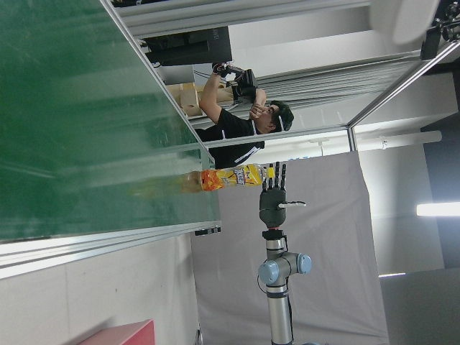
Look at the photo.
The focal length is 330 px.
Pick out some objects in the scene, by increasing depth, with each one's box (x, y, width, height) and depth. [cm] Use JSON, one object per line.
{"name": "gray curtain", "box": [117, 0, 253, 38], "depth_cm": 58.9}
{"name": "black monitor", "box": [142, 27, 90, 39], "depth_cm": 128.2}
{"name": "gray curtain", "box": [191, 152, 198, 193], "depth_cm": 162.7}

